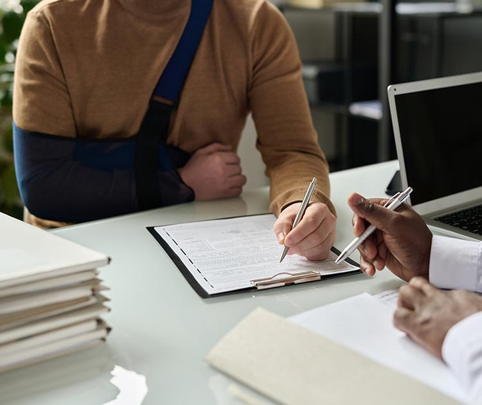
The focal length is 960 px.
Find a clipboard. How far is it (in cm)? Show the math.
Pixel: (256, 281)
Edge pixels: (173, 262), (360, 272)
Apparent size = √((360 − 173)² + (272 − 262)²) = 187 px
True size ≈ 25.8 cm
Depth = focal length × true size ÷ apparent size = 960 × 25.8 ÷ 187 = 132.4 cm
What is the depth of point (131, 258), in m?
1.426
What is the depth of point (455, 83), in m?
1.610
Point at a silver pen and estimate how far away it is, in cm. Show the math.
Pixel: (301, 211)
Edge pixels: (279, 262), (315, 177)
Apparent size = √((315 − 279)² + (262 − 177)²) = 92 px
True size ≈ 13.7 cm
Depth = focal length × true size ÷ apparent size = 960 × 13.7 ÷ 92 = 143.0 cm
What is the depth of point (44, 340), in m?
1.125
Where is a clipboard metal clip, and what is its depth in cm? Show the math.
Pixel: (286, 279)
Edge pixels: (251, 283), (321, 274)
Apparent size = √((321 − 251)² + (283 − 274)²) = 71 px
True size ≈ 9.6 cm
Depth = focal length × true size ÷ apparent size = 960 × 9.6 ÷ 71 = 129.8 cm
